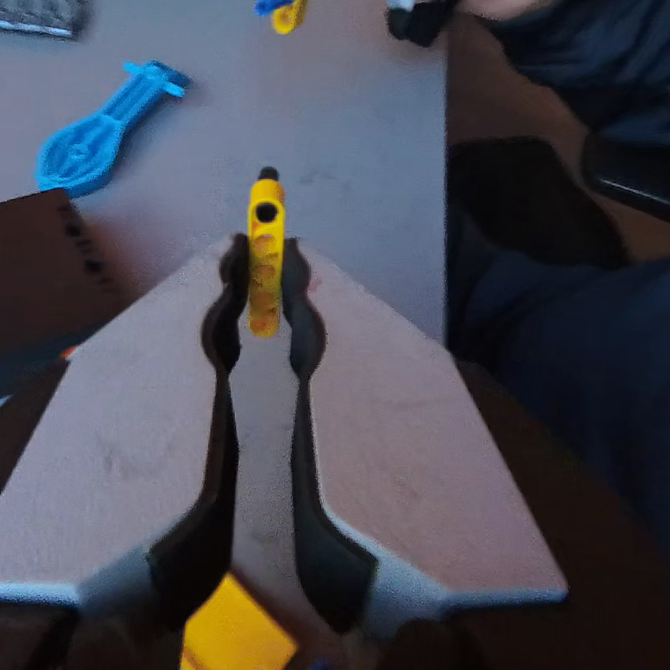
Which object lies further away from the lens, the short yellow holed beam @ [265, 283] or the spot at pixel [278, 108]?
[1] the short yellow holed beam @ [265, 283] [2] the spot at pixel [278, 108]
[2] the spot at pixel [278, 108]
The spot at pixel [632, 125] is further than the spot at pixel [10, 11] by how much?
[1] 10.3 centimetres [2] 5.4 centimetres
[1] 10.3 centimetres
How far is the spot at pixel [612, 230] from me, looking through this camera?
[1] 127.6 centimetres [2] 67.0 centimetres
[2] 67.0 centimetres
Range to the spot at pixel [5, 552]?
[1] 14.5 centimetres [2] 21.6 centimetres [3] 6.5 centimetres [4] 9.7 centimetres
[3] 6.5 centimetres
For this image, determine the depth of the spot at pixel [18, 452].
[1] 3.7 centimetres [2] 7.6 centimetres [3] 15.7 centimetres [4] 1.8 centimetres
[2] 7.6 centimetres
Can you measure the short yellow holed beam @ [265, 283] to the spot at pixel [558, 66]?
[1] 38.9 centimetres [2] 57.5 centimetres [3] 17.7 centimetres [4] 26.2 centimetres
[4] 26.2 centimetres
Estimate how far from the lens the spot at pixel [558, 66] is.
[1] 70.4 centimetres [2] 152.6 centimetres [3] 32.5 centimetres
[3] 32.5 centimetres
